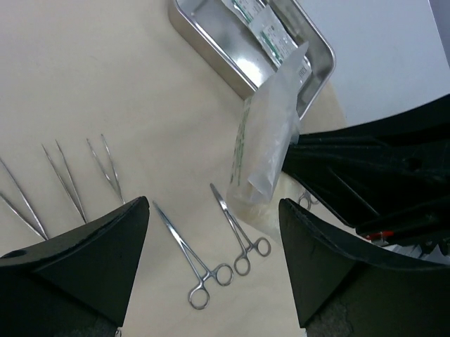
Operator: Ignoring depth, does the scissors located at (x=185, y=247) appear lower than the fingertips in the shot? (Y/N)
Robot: Y.
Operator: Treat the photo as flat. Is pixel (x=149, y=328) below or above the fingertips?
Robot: Below.
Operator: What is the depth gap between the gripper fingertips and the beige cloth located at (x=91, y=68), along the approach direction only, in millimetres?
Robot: 211 millimetres.
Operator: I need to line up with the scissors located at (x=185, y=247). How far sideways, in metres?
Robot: 0.046 metres to the left.
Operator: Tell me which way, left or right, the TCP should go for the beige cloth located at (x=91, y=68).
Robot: Left.
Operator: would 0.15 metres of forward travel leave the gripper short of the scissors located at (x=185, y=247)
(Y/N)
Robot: N.
